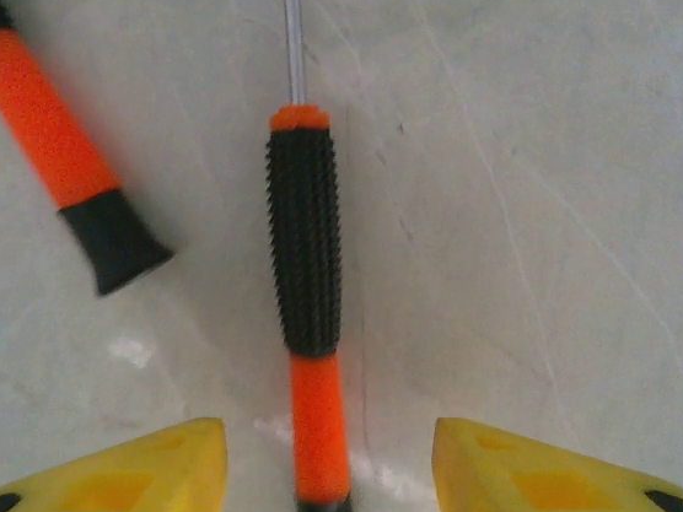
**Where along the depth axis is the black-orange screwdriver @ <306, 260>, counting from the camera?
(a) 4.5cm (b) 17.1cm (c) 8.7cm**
c

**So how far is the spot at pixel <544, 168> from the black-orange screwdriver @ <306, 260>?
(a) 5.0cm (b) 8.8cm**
a

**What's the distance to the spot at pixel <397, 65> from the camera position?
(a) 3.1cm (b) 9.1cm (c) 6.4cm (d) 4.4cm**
b

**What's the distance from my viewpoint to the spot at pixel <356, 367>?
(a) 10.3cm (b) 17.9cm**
a

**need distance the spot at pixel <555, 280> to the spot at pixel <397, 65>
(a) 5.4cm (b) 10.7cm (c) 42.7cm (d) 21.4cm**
a

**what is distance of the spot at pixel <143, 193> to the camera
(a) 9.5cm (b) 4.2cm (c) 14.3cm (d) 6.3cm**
a

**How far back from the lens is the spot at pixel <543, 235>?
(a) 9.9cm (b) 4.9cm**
a

